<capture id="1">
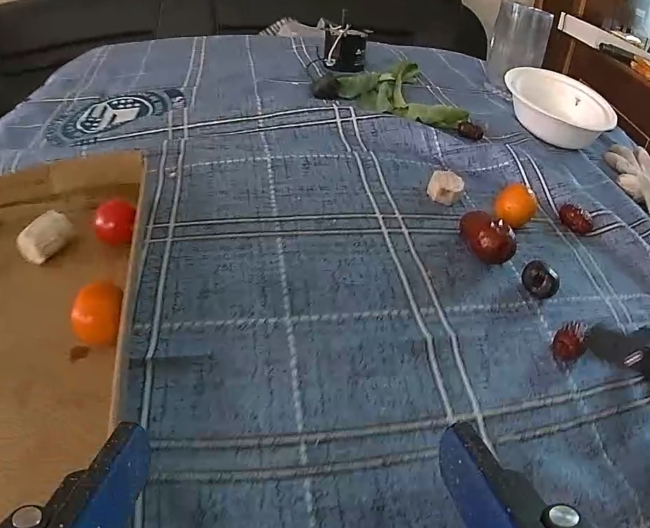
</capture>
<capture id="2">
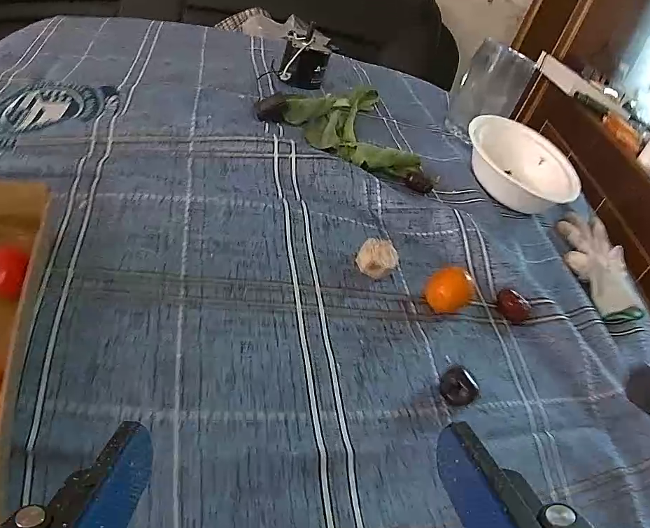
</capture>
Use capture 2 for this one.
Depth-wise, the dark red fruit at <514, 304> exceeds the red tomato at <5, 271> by 135 millimeters.
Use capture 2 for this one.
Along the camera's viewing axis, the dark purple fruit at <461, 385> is 237 millimeters out.
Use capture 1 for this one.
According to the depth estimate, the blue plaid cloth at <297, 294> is 236 millimeters from the camera.
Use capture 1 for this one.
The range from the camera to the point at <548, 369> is 213 millimeters.
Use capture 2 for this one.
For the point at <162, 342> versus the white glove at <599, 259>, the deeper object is the white glove at <599, 259>.
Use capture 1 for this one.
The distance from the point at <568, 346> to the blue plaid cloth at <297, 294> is 158 millimeters.
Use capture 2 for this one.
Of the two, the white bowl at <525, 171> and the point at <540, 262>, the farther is the white bowl at <525, 171>.
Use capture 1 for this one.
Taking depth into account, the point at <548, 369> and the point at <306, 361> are 136 millimeters apart.
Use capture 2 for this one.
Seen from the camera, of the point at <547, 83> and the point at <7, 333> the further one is the point at <547, 83>.
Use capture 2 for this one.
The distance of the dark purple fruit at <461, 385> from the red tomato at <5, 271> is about 262 millimeters.
